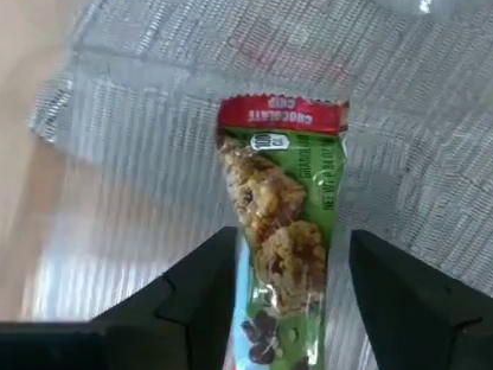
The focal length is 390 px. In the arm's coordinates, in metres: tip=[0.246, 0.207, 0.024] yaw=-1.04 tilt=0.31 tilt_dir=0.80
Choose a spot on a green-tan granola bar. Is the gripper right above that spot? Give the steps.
Green-tan granola bar: at (281, 204)
Going straight down, the gripper lands at: (301, 249)
Offset right in the image ~ -0.005 m
Offset up in the image ~ 0.015 m
Image right, in the arm's axes = (cos(yaw), sin(yaw)) = (cos(-1.04), sin(-1.04)) = (0.506, -0.862)
Image up, in the arm's axes = (-sin(yaw), cos(yaw)) = (0.862, 0.506)
Move = offset right * image right + offset up * image up = -0.005 * (0.506, -0.862) + 0.015 * (0.862, 0.506) = (0.010, 0.012) m
Target = tip + move = (0.246, 0.207) + (0.010, 0.012) = (0.256, 0.219) m
Length of the move = sqrt(0.010**2 + 0.012**2) = 0.016 m
Lined up (within 0.02 m)? 0.016 < 0.02, so yes
